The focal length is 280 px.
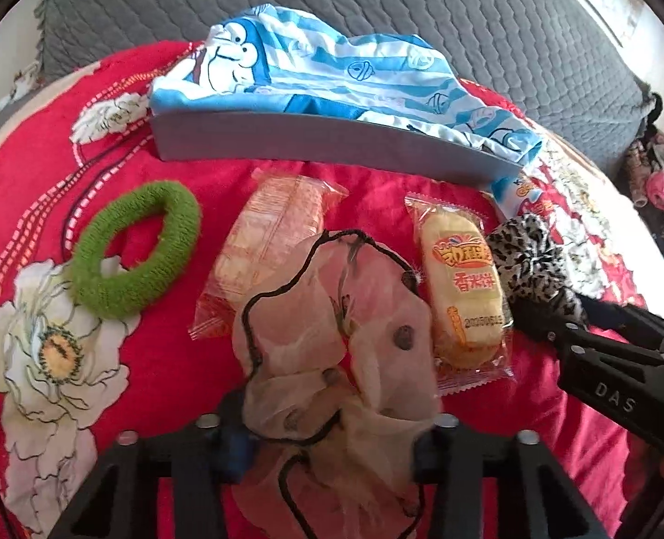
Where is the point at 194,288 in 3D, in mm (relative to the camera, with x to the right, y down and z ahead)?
(-65, 8, 123)

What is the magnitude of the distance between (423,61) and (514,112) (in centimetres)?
25.1

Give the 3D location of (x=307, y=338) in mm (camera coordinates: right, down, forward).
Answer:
(-7, 20, 83)

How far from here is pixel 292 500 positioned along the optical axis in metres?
0.06

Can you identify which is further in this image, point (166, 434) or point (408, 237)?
point (408, 237)

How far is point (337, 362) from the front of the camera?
0.269 ft

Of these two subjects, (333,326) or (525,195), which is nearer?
(333,326)

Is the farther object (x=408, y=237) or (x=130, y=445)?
(x=408, y=237)

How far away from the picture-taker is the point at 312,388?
8.0 cm

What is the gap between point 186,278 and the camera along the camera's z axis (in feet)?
0.41

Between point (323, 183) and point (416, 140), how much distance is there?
0.286 feet

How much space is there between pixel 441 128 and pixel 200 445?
0.23 meters

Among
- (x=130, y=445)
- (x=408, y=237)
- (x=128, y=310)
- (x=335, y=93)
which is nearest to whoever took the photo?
(x=130, y=445)

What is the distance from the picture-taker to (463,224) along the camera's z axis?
0.14m

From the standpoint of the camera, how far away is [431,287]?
0.420 feet

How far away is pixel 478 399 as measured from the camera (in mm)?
116

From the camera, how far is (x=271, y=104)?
0.511ft

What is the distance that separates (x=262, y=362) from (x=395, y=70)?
0.37 metres

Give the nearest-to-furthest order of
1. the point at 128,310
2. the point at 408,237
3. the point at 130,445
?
the point at 130,445 < the point at 128,310 < the point at 408,237

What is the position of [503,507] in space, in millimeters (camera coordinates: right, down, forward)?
(49, 65, 48)

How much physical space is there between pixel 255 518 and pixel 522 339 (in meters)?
0.16

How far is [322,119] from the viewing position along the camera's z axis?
0.17 meters

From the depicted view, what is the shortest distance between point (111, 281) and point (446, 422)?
0.15m
